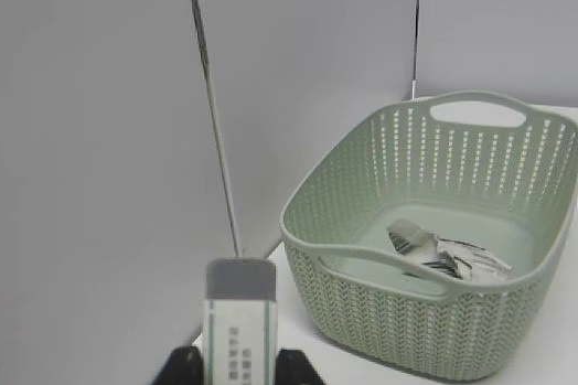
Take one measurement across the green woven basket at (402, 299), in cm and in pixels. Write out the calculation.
True size: about 16.2 cm
Edge pixels: (303, 181), (554, 268)
Size in the image = sqrt((554 - 303)^2 + (268 - 181)^2) = 266 px
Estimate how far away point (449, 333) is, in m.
0.296
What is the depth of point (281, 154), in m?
0.455
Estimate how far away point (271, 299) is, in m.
0.108
